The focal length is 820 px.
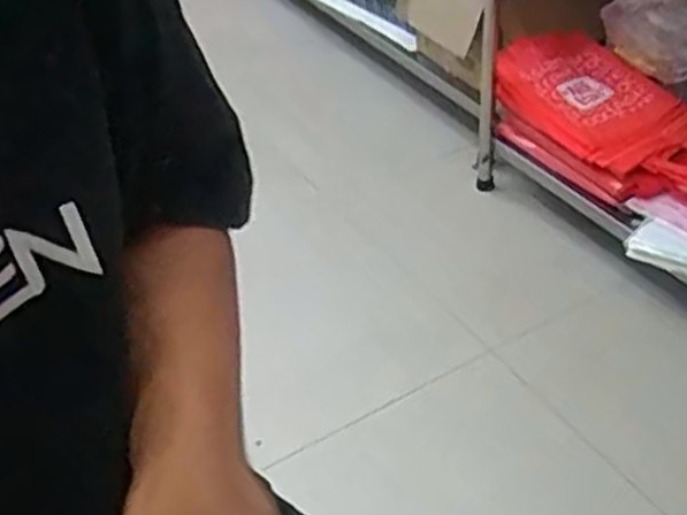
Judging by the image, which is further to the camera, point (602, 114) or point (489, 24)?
point (489, 24)

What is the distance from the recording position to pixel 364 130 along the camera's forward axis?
2105mm

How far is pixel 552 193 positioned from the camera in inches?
63.11

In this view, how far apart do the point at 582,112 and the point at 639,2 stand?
23.2cm

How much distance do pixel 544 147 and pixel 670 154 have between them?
26.6 centimetres

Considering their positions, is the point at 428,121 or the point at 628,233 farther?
the point at 428,121

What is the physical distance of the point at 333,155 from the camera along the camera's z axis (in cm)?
211.9

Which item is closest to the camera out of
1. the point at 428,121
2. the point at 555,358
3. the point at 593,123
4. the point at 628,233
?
the point at 628,233

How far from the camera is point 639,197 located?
1.459 metres

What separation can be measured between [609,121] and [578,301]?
1.243 ft

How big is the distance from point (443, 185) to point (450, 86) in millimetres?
228

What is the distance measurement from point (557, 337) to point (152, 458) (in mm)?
1523

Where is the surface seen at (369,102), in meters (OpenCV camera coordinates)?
(0.077, -0.390, 2.117)

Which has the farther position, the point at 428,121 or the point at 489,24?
the point at 428,121

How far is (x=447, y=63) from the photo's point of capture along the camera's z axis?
6.277ft

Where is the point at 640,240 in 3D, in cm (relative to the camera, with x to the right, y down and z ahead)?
(53.2, -3.3, 140.1)

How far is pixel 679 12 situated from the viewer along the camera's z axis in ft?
4.623

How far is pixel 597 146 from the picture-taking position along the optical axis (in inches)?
60.37

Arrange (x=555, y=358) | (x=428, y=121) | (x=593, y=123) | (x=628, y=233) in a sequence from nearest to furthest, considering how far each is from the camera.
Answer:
(x=628, y=233)
(x=593, y=123)
(x=555, y=358)
(x=428, y=121)

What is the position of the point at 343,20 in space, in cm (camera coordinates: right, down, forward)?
(1.4, -63.5, 227.7)

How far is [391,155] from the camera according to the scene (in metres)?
1.997

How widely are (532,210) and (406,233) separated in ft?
1.031

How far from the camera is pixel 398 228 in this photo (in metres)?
1.918
